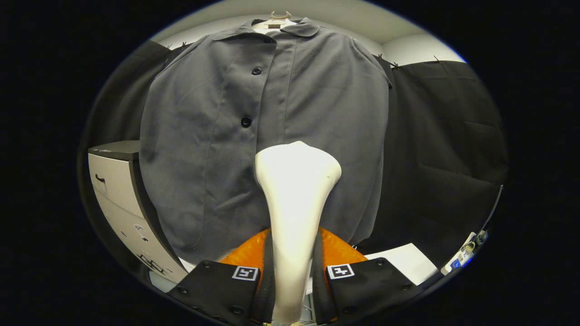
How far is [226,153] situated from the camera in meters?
0.213

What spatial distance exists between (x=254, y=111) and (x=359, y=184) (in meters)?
0.208

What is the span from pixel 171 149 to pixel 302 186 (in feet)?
0.777

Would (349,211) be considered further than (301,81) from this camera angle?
Yes

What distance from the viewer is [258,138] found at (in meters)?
0.216

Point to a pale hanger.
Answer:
(283,20)

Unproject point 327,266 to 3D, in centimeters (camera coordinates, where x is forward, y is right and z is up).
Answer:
(6.7, 2.0, -6.6)

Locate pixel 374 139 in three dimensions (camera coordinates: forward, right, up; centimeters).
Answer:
(19.8, 12.4, 5.2)

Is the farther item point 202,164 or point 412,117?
point 412,117

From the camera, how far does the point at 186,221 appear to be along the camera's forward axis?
17.9 centimetres

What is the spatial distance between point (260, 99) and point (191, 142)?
14.1cm

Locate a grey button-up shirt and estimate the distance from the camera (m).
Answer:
(236, 136), 0.213 m

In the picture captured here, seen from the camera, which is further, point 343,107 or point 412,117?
point 412,117

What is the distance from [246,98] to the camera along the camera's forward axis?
7.80 inches

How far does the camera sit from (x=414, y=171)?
2.813ft

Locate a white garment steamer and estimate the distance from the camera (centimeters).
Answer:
[294, 190], 13.5 centimeters

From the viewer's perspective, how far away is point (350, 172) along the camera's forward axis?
0.218 m

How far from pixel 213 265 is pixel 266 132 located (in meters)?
0.202

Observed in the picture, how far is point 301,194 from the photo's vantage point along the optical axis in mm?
133

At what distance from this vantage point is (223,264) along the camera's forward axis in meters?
0.064
